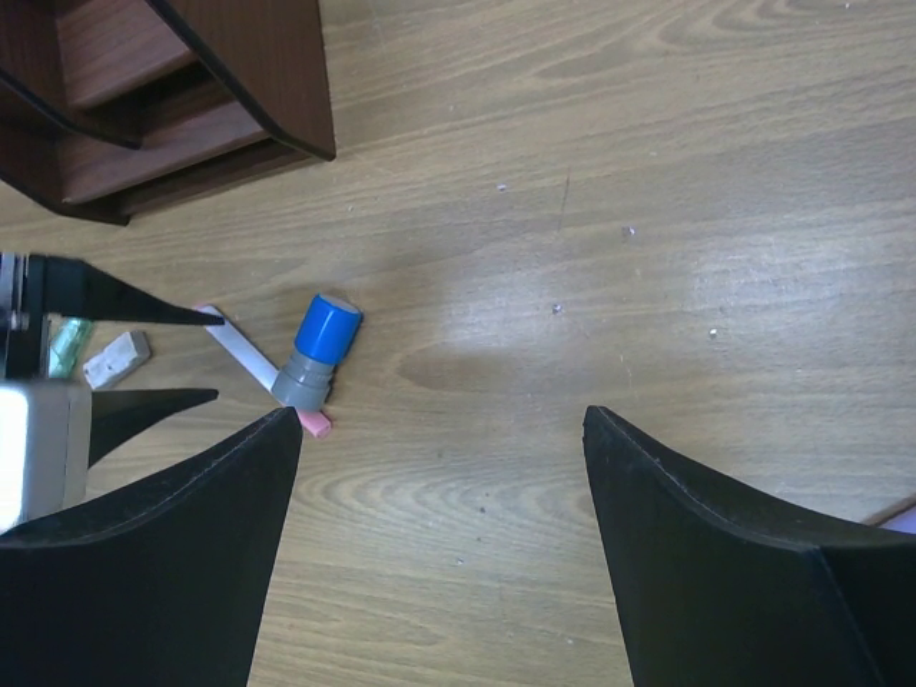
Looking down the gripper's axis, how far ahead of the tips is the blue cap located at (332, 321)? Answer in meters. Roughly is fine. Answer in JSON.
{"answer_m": 0.12}
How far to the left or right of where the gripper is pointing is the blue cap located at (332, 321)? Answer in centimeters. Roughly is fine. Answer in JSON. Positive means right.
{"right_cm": -6}
